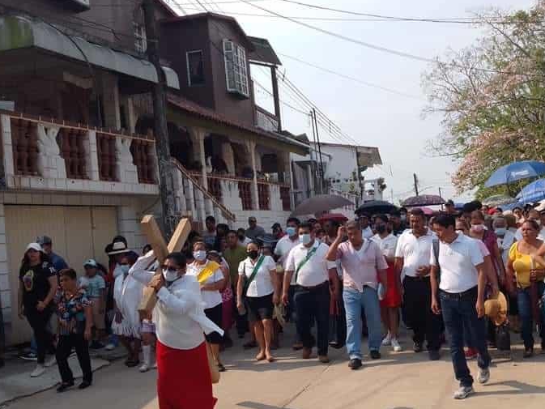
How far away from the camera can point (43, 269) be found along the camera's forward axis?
982 centimetres

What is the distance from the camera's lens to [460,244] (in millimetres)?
7103

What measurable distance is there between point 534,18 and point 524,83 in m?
2.66

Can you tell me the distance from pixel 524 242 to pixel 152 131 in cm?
1290

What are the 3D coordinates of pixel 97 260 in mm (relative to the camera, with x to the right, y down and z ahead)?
(-3408, 1096, 15253)

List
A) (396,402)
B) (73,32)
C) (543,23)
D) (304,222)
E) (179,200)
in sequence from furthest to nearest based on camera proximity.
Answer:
(543,23), (179,200), (73,32), (304,222), (396,402)

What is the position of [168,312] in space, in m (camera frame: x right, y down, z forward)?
(-0.88, 0.91, 6.56)

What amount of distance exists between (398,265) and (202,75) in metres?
15.6

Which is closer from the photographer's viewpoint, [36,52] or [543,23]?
[36,52]

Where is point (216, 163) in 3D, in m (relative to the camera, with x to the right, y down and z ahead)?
(-1.68, -1.25, 23.50)

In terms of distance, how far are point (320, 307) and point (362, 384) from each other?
6.15ft

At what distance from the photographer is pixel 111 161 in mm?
14942

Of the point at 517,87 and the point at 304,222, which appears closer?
the point at 304,222

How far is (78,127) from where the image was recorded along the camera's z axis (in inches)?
547

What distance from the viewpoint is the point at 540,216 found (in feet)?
30.5

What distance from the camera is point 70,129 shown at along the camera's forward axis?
13635mm

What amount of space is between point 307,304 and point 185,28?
52.7 ft

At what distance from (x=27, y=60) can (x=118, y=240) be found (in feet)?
15.0

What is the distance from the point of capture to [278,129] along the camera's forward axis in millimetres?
28336

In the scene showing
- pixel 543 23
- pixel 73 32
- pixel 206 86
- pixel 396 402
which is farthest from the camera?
pixel 543 23

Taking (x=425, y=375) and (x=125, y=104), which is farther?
(x=125, y=104)

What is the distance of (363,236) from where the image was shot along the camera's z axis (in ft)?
31.7

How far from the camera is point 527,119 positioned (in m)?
31.5
